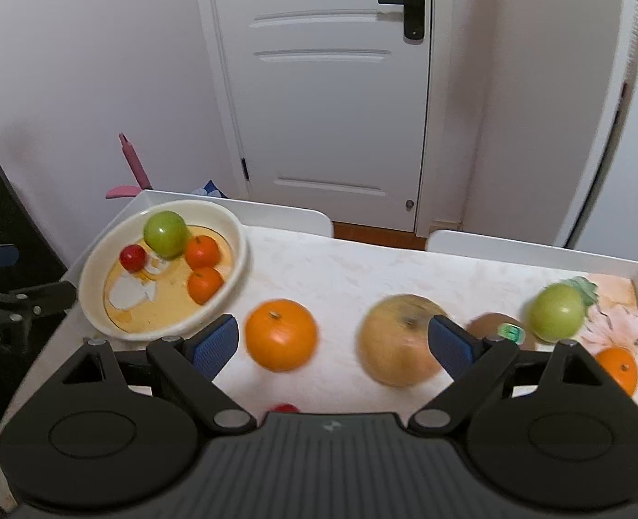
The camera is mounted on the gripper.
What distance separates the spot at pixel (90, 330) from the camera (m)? 0.313 metres
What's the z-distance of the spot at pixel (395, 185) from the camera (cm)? 131.9 centimetres
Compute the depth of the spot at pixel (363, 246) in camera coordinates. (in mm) 372 millimetres
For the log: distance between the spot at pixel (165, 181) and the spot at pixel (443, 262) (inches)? 40.8 inches
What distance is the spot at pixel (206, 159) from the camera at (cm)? 129.0 centimetres
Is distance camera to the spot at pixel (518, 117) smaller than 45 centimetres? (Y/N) N
